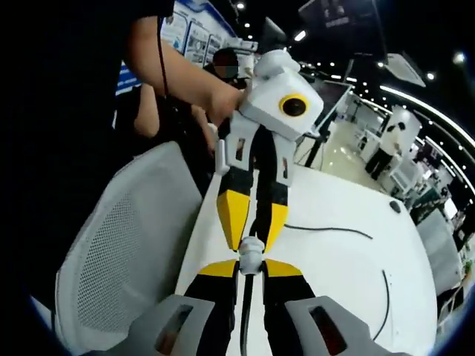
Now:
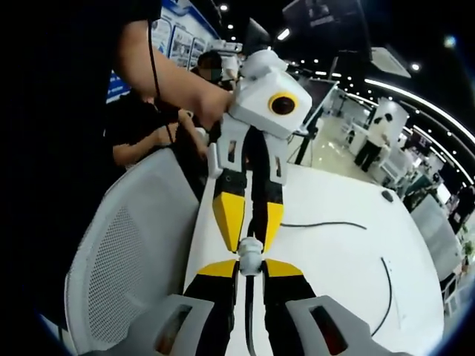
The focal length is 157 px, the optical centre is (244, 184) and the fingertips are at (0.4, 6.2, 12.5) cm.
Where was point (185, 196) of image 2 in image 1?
[189, 190]
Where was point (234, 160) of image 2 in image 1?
[242, 158]
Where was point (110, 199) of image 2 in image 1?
[113, 187]
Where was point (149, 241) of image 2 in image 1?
[148, 232]
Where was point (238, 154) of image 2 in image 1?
[246, 153]
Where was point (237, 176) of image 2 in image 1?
[243, 175]
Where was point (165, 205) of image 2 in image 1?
[168, 197]
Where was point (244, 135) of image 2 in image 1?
[253, 134]
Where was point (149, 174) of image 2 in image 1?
[154, 165]
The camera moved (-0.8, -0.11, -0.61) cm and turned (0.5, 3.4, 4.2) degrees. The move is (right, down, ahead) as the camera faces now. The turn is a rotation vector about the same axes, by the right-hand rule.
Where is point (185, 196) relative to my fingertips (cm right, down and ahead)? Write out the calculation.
In image 1: (189, 190)
Lens distortion: small
With the camera's turn undone = (189, 190) rotated by (-0.5, -3.4, -4.2) degrees = (179, 196)
Disparity in x = 179 - 185 = -6 px, too small to triangulate
Depth by eye ~ 34.1 cm
Right of the camera ~ -13.4 cm
Down from the camera ~ 2.6 cm
From the fingertips = (right, down, depth) - fingertips = (-13.4, 2.6, 34.1) - (0.4, 6.2, 12.5) = (-13.8, -3.6, 21.6) cm
Is that point where the fingertips would close? no
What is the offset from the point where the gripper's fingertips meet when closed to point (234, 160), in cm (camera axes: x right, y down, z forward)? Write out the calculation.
In image 1: (242, 158)
Lens distortion: small
With the camera's turn undone = (242, 158) rotated by (-0.5, -3.4, -4.2) degrees = (231, 160)
Disparity in x = 231 - 234 = -3 px, too small to triangulate
Depth by eye ~ 14.3 cm
Right of the camera = (x - centre x) * depth / focal length = (234 - 244) * 14.3 / 157 = -0.9 cm
Down from the camera = (y - centre y) * depth / focal length = (160 - 184) * 14.3 / 157 = -2.2 cm
From the fingertips = (right, down, depth) - fingertips = (-0.9, -2.2, 14.3) - (0.4, 6.2, 12.5) = (-1.3, -8.4, 1.8) cm
Is that point where the fingertips would close? no
